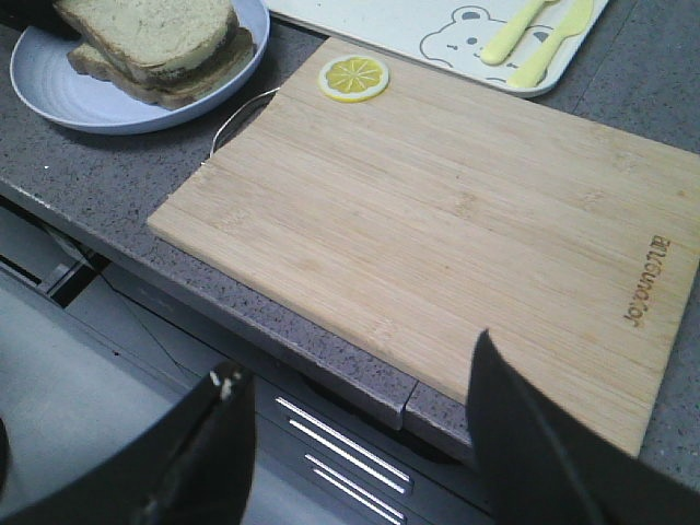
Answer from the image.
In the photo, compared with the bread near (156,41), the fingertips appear lower.
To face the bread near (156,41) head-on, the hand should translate 0.155 meters to the left and 0.075 meters up.
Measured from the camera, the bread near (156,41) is 0.428 meters away.
